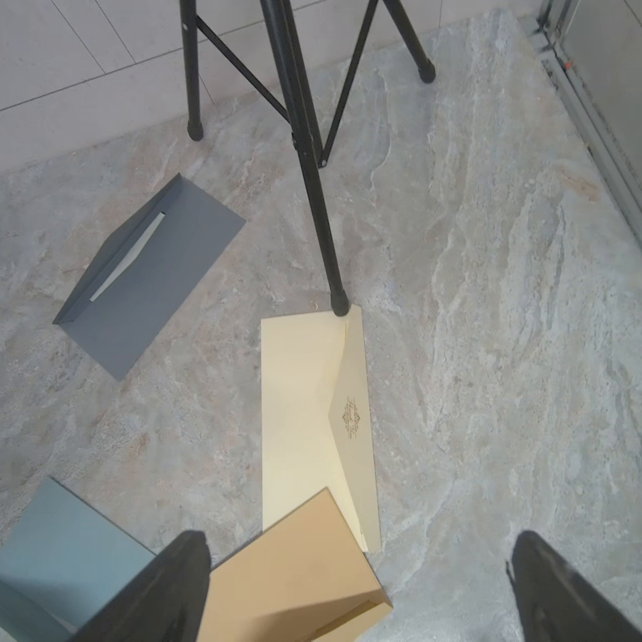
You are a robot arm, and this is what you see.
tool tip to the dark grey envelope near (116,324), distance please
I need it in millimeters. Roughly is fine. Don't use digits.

Four hundred thirty-three millimetres.

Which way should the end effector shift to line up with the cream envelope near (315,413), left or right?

Left.

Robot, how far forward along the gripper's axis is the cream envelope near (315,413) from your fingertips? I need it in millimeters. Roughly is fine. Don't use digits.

Two hundred thirty-five millimetres.

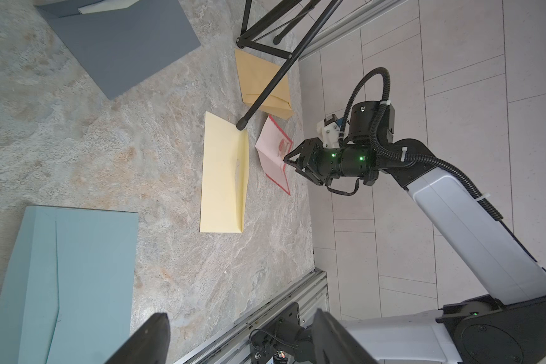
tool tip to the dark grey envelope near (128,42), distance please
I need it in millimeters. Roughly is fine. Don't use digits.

Three hundred eighty millimetres.

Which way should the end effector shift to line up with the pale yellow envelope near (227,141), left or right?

Left.

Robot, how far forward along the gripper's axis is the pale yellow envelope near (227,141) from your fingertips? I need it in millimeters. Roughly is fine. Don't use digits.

Three hundred eighty-four millimetres.

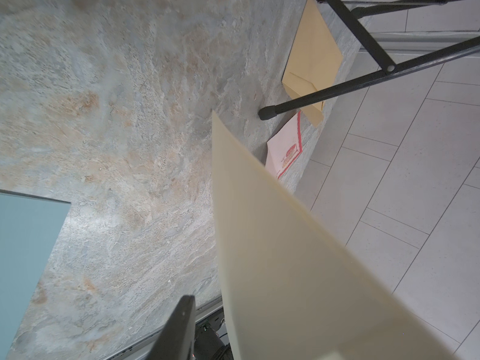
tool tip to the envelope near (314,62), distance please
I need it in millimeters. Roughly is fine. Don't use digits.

Four hundred twenty-one millimetres.

